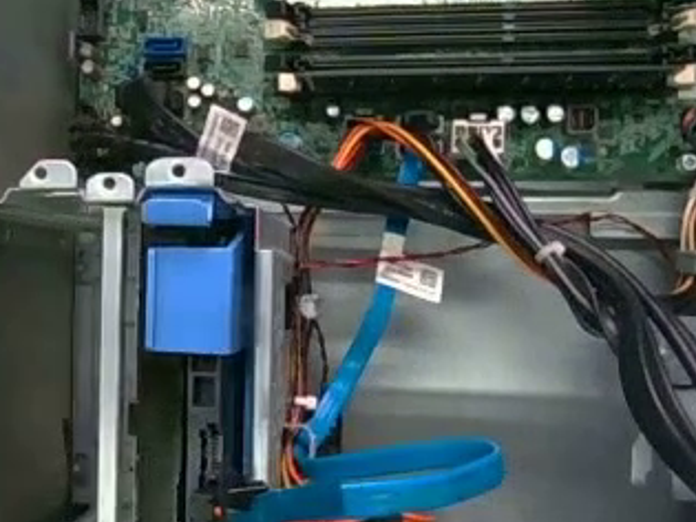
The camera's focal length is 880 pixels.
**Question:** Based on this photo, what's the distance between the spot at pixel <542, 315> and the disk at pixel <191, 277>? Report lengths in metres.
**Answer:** 0.19

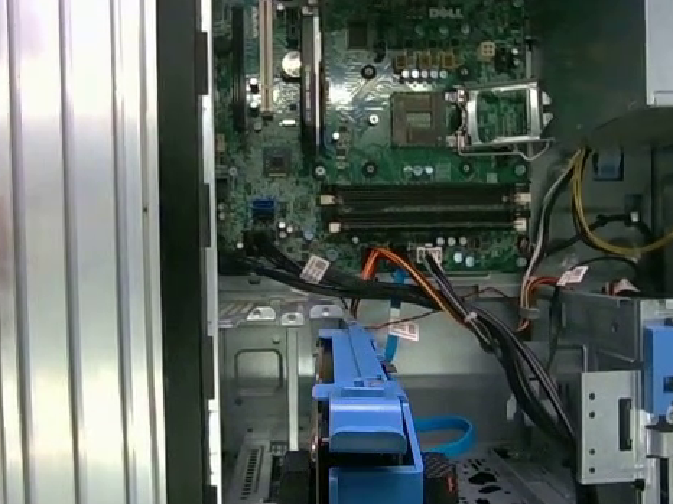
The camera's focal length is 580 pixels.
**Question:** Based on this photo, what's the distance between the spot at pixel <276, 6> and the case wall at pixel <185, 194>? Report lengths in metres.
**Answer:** 0.23

